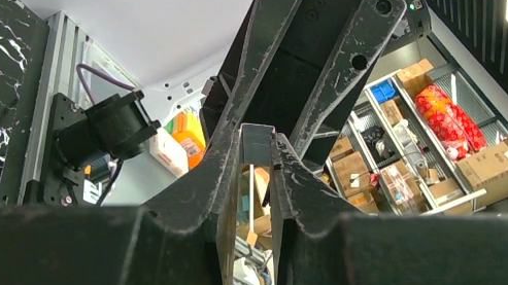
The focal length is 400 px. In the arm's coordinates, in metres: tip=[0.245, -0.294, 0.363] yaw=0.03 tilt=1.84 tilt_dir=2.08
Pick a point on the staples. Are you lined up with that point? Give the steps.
Staples: at (258, 145)
Going straight down, the gripper lands at: (251, 140)
Gap right in the image ≈ 0.004 m
Gap up in the image ≈ 0.000 m
Image right, in the arm's axes = (cos(yaw), sin(yaw)) = (cos(0.03), sin(0.03)) = (1.000, 0.030)
Image up, in the arm's axes = (-sin(yaw), cos(yaw)) = (-0.030, 1.000)
Move = gap right · image right + gap up · image up = 0.004 · (1.000, 0.030) + 0.000 · (-0.030, 1.000) = (0.004, 0.000) m
New position = tip + move = (0.245, -0.294) + (0.004, 0.000) = (0.249, -0.294) m
Distance to move = √(0.004² + 0.000²) = 0.004 m
Lined up (within 0.02 m)? 0.004 < 0.02, so yes
